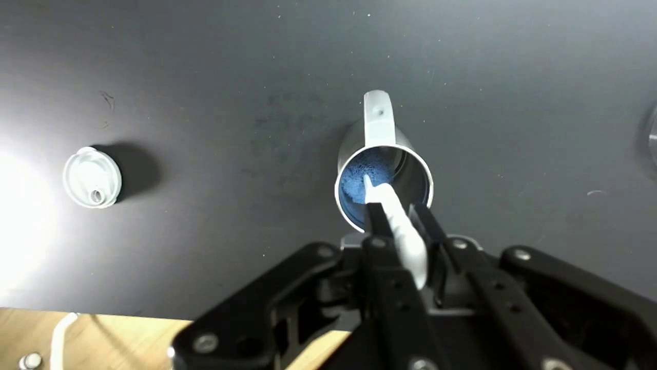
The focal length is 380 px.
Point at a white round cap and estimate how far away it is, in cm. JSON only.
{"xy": [92, 173], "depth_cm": 56.7}
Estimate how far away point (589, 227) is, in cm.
55.5
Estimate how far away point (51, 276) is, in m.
0.63
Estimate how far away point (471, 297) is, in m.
0.10
